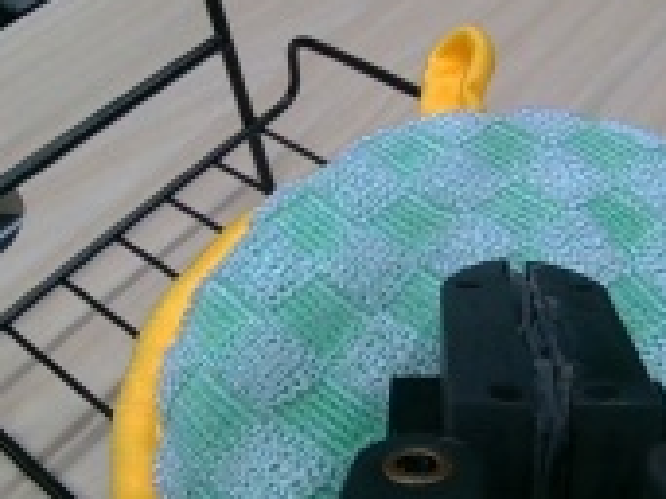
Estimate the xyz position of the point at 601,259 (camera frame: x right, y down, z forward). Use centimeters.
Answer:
(4.3, 0.1, 13.1)

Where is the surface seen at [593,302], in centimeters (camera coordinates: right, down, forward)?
(3.1, 0.6, 9.6)

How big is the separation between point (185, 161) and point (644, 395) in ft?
0.80

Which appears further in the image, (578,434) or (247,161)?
(247,161)

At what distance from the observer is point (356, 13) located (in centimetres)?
34.9

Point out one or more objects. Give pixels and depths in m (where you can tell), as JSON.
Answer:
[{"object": "green-checked pot holder", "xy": [535, 216], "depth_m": 0.140}, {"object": "black wire basket", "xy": [5, 352]}]

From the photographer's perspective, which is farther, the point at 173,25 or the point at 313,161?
the point at 173,25

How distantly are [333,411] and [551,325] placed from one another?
3.4 cm

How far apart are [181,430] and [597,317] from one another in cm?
5.7

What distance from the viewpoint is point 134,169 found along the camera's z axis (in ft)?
0.99

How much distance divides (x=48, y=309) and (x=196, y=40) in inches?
5.37

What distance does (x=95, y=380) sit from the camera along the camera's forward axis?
0.798ft

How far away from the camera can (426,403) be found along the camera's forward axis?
90mm

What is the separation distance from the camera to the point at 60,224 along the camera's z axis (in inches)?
11.39

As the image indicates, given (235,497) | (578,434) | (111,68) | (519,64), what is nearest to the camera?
(578,434)

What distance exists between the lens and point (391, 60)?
1.062 feet

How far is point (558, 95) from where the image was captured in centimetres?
29.8

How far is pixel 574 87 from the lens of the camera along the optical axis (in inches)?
11.80
